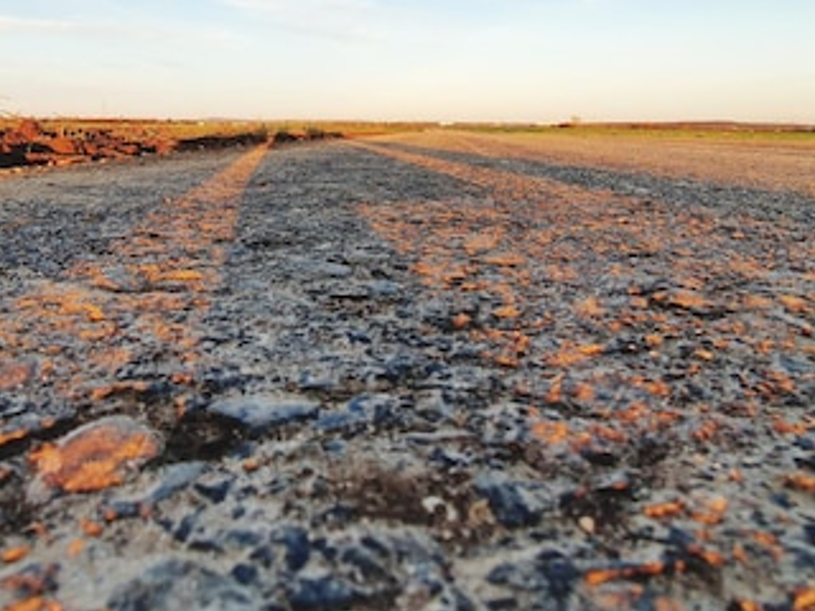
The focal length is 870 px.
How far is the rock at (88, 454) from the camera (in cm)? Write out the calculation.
Edges: (35, 483), (156, 431)
True size ≈ 2.9 cm
Apparent size = √((156 - 35)² + (483 - 431)²) = 132 px
Distance from the camera = focal length · true size / apparent size = 870 · 2.9 / 132 = 19.1 cm
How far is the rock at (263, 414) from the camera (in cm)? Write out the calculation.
Edges: (208, 412), (318, 405)
True size ≈ 2.7 cm
Apparent size = √((318 - 208)² + (412 - 405)²) = 110 px
Distance from the camera = focal length · true size / apparent size = 870 · 2.7 / 110 = 21.4 cm
